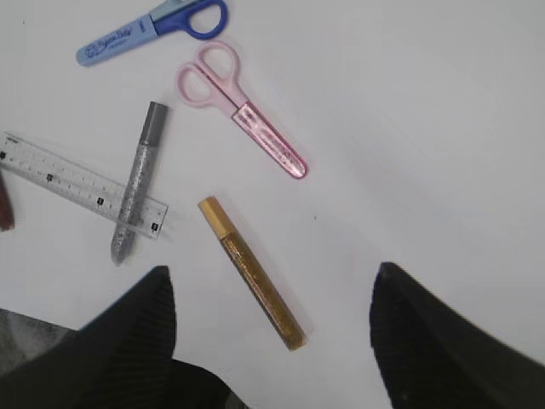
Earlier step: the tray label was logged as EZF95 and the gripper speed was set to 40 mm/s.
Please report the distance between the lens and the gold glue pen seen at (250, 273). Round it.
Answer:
The camera sees the gold glue pen seen at (250, 273) at a depth of 31 cm.
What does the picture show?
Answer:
It shows a gripper's dark fingers over a white surface with pink and blue scissors, a clear ruler, and gold and silver pen-like sticks.
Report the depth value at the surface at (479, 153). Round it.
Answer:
The surface at (479, 153) sits 29 cm from the camera.
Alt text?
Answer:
Scissors, a clear ruler and glittery gold and silver sticks on a white surface, seen from above a gripper.
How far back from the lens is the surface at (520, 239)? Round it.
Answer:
The z-distance from the camera to the surface at (520, 239) is 29 cm.
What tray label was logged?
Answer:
The tray label was logged as EZF95.
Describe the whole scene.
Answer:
A white surface holds pink scissors, partly visible blue scissors, a transparent ruler lying across a silver pen-like stick, and a gold one. Part of a reddish-brown object shows at the left edge. Two dark, blurry gripper fingers reach in from the bottom, and the right side of the surface is mostly empty.
